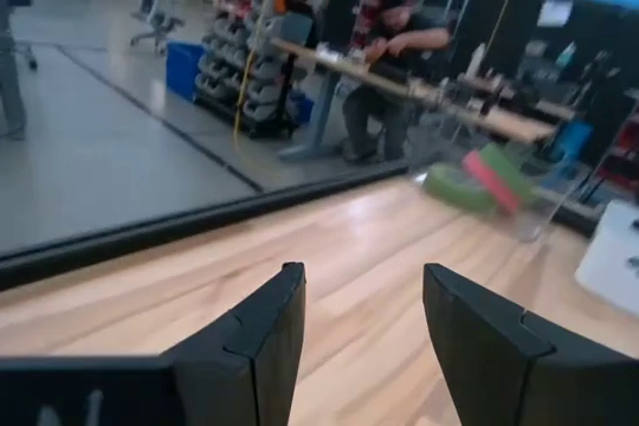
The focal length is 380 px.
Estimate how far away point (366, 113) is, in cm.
314.8
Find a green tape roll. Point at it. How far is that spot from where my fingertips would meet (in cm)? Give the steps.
Where the fingertips would meet: at (367, 283), depth ≈ 11.0 cm
Green tape roll: at (451, 185), depth ≈ 62.3 cm
Forward = object depth − fingertip depth = 62.3 − 11.0 = 51.3 cm
Right of the fingertips ≈ 18.4 cm
Down from the fingertips ≈ -7.0 cm
Distance = √(forward² + right² + down²) = √(51.3² + 18.4² + (-7.0)²) = 54.9 cm
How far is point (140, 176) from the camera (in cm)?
213.2
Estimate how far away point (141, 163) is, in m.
2.26
